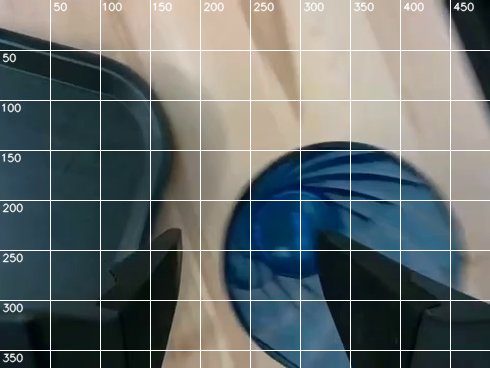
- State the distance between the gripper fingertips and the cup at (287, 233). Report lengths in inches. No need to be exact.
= 5
